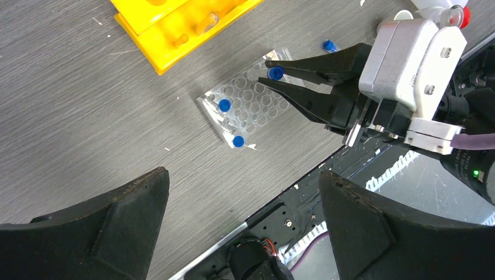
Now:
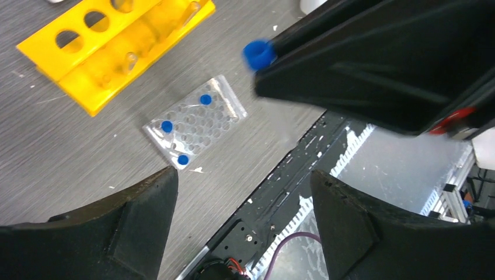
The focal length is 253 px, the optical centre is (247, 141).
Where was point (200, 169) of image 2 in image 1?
[254, 146]
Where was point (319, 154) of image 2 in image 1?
[377, 151]
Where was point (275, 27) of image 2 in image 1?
[362, 2]
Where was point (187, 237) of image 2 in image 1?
[229, 210]
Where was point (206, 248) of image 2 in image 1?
[245, 224]
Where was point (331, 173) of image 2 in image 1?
[385, 173]
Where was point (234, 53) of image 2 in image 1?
[313, 26]
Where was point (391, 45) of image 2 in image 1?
moved
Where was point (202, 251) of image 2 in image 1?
[241, 226]
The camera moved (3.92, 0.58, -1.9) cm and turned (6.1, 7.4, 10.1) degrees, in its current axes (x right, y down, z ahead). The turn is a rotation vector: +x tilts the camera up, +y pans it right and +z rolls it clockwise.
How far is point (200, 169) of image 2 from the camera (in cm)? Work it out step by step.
In image 1: (254, 146)
Lens distortion: small
Without the rotation = (254, 146) rotated by (-6.1, -7.4, -10.1) degrees = (224, 175)
Parallax in x = 224 - 200 = 24 px
Pixels from centre = 224 - 247 = -23 px
Depth = (focal length * move right - pixels from centre * move ahead) / parallax = (253 * 3.92 - (-23) * (-1.9)) / 24 = (991.76 - 43.7) / 24 = 948.06 / 24 = 39.5 cm
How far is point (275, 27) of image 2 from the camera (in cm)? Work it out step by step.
In image 1: (362, 2)
Lens distortion: small
Without the rotation = (362, 2) rotated by (-6.1, -7.4, -10.1) degrees = (299, 27)
Parallax in x = 299 - 275 = 24 px
Pixels from centre = 299 - 247 = 52 px
Depth = (focal length * move right - pixels from centre * move ahead) / parallax = (253 * 3.92 - 52 * (-1.9)) / 24 = (991.76 - (-98.8)) / 24 = 1090.56 / 24 = 45.4 cm
